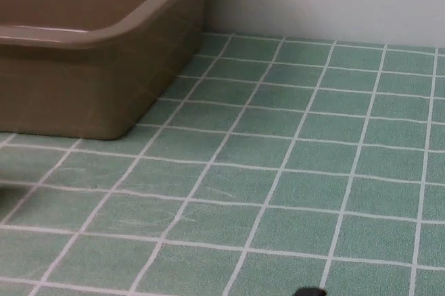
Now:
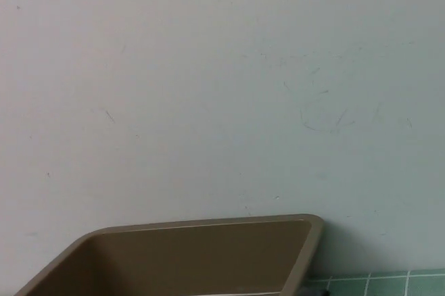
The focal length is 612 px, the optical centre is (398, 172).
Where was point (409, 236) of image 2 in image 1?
out of view
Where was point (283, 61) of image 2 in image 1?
out of view
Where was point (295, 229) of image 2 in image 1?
out of view
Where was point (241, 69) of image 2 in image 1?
out of view
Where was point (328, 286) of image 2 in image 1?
[228, 42]
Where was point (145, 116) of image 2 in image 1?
out of view
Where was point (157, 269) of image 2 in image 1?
out of view
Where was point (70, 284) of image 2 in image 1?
out of view
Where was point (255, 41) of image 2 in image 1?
out of view
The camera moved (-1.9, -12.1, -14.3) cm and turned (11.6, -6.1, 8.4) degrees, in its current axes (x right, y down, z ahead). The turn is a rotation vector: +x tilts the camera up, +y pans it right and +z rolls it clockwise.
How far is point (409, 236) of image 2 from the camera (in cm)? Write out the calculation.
In image 1: out of view, so can't triangulate
Estimated depth ≈ 73.1 cm
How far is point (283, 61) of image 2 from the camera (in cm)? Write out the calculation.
In image 1: out of view, so can't triangulate
Estimated depth ≈ 65.1 cm
